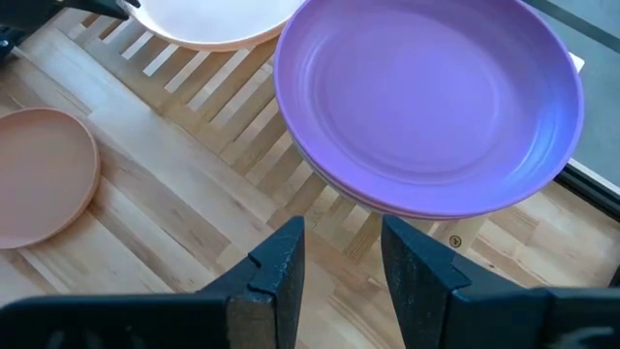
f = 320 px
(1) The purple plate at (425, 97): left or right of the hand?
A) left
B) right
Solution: B) right
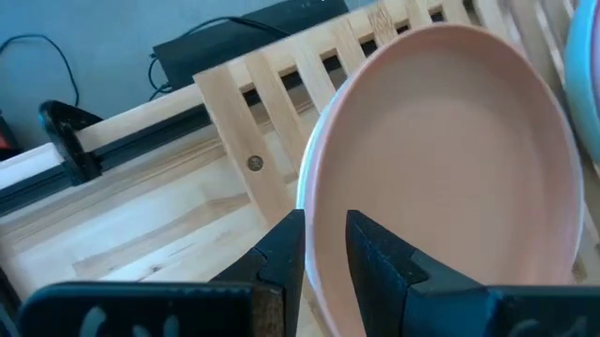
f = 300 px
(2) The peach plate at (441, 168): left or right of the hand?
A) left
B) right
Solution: B) right
